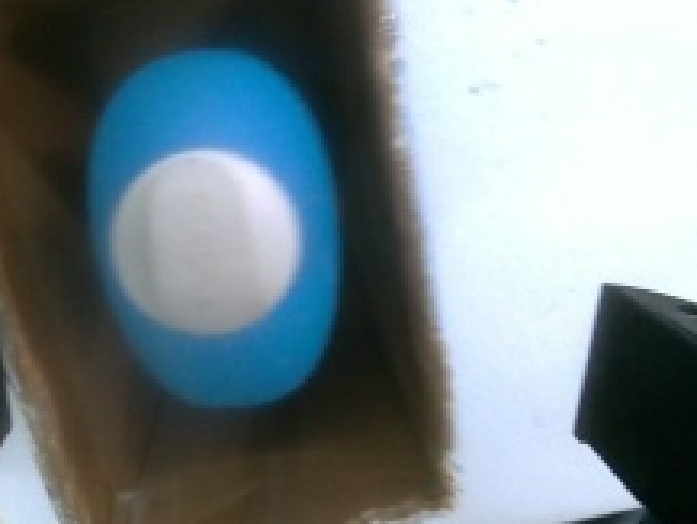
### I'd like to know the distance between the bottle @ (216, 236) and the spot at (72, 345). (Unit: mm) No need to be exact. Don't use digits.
eighty-seven millimetres

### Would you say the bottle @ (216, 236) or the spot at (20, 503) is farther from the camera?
the spot at (20, 503)

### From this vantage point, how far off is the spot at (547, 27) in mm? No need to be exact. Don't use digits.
three hundred ten millimetres

